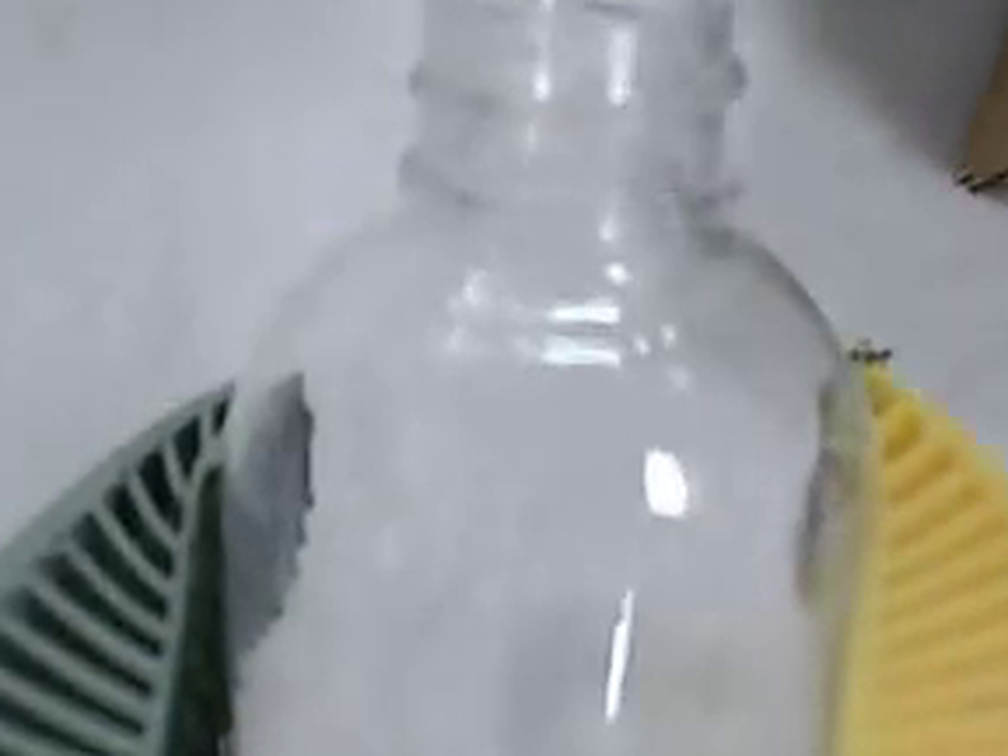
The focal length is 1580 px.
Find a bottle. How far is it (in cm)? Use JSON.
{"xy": [530, 488], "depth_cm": 10.4}
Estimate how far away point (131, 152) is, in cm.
22.0
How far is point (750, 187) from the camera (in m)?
0.215
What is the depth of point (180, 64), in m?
0.219
